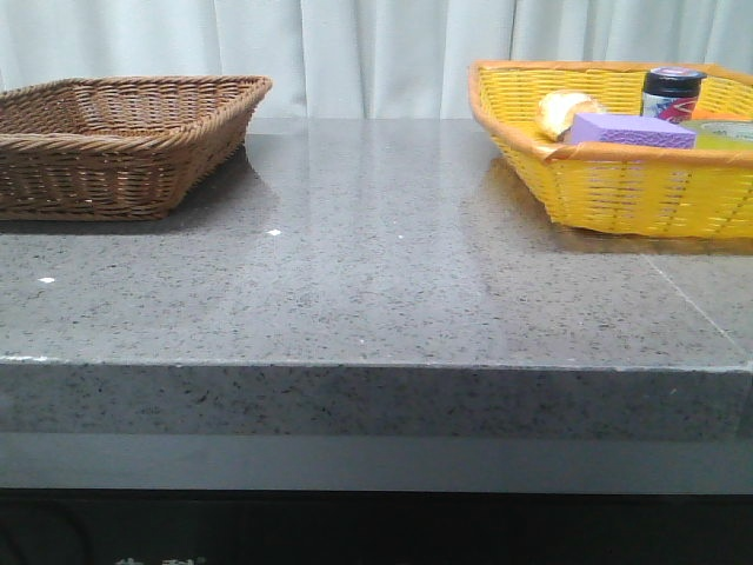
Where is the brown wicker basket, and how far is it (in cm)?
(205, 119), 66.9 cm
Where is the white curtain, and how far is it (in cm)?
(320, 59), 79.8 cm
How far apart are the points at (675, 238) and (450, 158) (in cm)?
51.6
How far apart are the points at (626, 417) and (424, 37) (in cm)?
68.2
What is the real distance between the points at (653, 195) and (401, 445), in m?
0.210
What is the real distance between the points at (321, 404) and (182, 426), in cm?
6.5
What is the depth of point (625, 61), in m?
0.791
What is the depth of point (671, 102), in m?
0.523
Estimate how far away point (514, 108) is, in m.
0.668
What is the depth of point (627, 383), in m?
0.250
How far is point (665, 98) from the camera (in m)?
0.524
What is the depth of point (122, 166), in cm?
36.8
